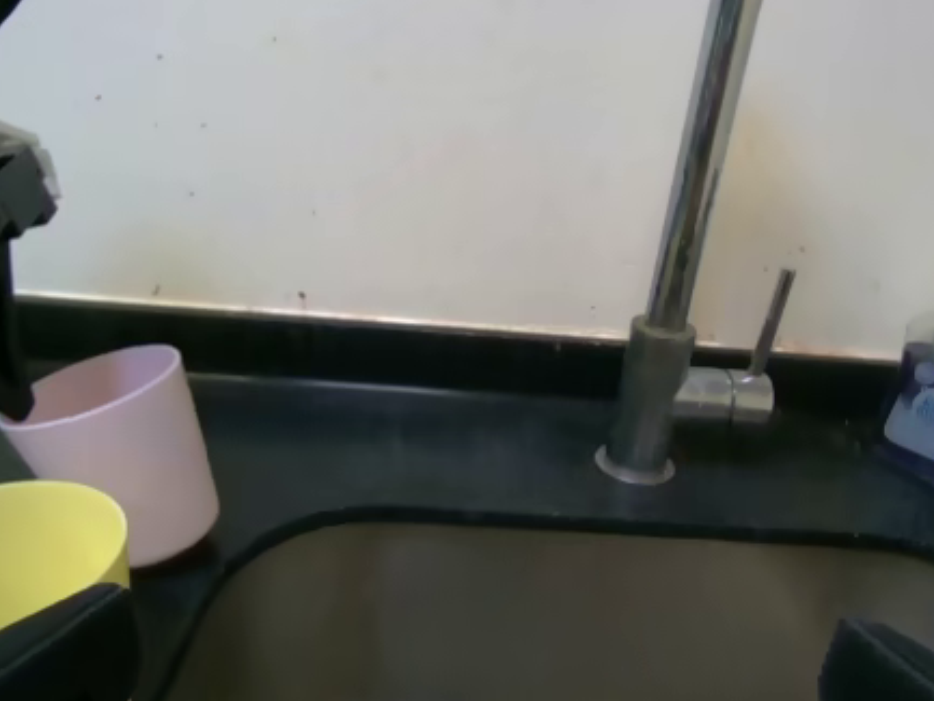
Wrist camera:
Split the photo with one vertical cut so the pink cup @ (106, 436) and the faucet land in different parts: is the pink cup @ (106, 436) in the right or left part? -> left
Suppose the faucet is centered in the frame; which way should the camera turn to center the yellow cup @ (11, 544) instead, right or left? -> left
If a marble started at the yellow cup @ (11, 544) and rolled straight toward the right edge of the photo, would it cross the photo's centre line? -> yes
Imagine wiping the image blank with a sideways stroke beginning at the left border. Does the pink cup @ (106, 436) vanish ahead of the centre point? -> yes
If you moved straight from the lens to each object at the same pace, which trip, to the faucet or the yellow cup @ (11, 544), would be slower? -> the faucet
